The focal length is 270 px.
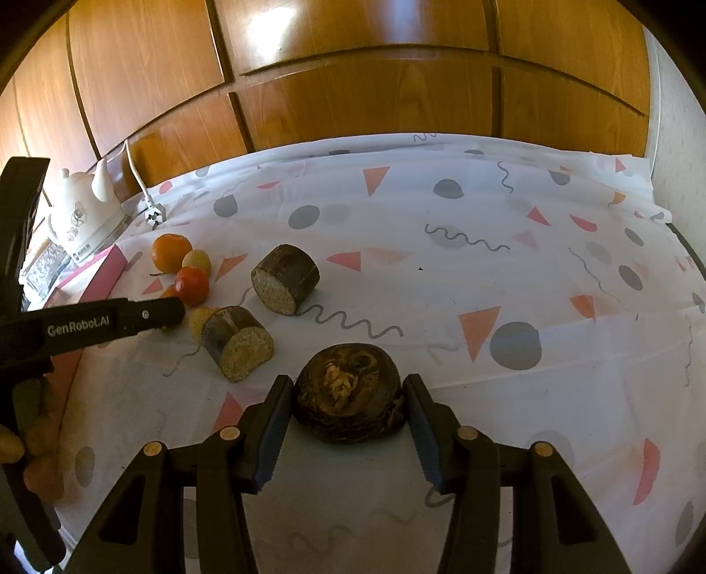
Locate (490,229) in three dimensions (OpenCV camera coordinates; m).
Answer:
(0.115, -0.062, 0.189)

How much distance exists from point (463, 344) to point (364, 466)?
0.251ft

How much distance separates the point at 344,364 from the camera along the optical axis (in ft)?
0.35

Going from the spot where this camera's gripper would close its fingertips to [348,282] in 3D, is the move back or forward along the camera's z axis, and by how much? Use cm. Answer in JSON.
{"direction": "forward", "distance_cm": 4.4}

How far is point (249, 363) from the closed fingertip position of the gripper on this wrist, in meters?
0.05

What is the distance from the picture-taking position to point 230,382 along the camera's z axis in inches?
5.23

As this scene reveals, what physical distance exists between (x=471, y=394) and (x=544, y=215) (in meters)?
0.20

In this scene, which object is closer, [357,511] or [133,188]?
[357,511]

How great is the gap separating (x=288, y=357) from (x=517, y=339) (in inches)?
4.86

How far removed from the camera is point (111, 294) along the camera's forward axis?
215 mm

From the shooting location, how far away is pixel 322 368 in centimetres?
10.8

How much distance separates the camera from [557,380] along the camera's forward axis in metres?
0.10

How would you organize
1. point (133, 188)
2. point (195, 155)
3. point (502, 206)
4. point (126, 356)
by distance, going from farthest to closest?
point (133, 188) > point (195, 155) > point (502, 206) > point (126, 356)

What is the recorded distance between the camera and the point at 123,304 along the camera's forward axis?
90 mm

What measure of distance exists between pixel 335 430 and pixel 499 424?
2.80 inches

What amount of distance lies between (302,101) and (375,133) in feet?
0.39

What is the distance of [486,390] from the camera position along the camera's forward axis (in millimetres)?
110

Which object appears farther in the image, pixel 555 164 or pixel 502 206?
pixel 555 164

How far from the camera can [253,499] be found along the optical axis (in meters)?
0.09

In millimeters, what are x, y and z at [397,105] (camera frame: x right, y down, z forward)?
(72, -285, 301)

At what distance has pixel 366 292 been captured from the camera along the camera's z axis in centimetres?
16.5

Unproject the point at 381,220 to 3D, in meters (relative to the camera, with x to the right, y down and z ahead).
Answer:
(0.029, -0.072, 0.215)

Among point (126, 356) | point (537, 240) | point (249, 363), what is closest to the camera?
point (249, 363)

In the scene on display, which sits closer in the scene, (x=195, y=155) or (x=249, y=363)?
(x=249, y=363)

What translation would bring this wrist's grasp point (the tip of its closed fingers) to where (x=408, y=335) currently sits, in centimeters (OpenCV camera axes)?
(3.1, -2.2, 1.0)

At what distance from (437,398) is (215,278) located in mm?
182

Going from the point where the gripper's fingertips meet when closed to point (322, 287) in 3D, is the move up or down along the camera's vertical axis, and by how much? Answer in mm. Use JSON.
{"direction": "up", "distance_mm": 49}
